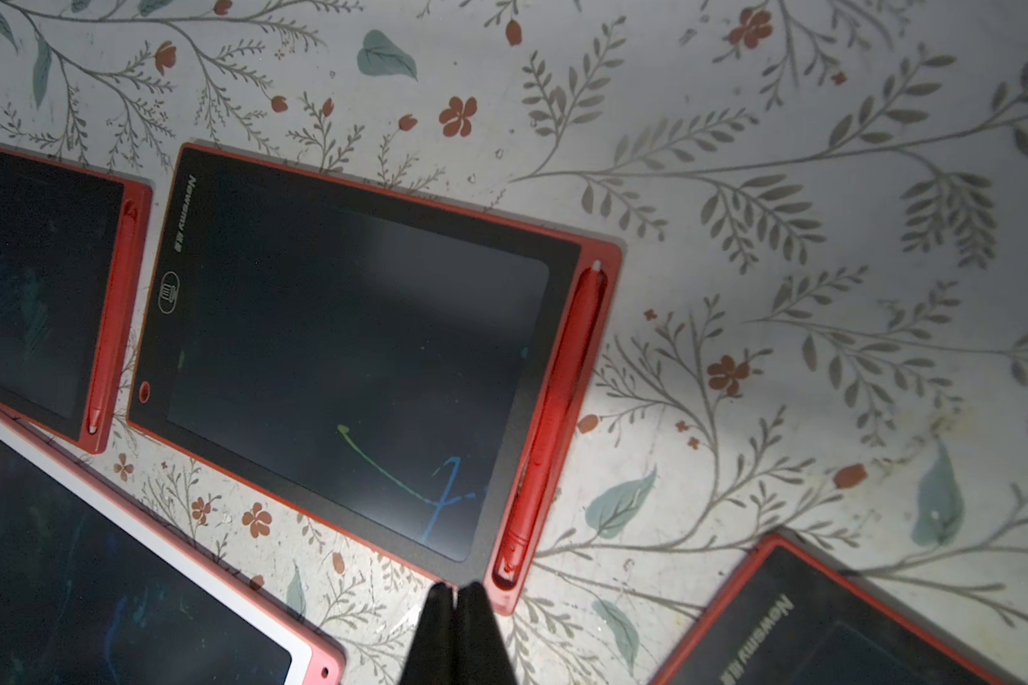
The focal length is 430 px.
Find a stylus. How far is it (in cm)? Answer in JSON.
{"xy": [584, 307], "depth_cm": 16.3}
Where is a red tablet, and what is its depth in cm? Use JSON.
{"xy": [18, 233], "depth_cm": 25.5}
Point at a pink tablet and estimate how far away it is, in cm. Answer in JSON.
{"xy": [98, 642], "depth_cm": 23.7}
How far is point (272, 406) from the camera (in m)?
0.204
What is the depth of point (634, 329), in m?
0.161
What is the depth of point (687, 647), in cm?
15.3
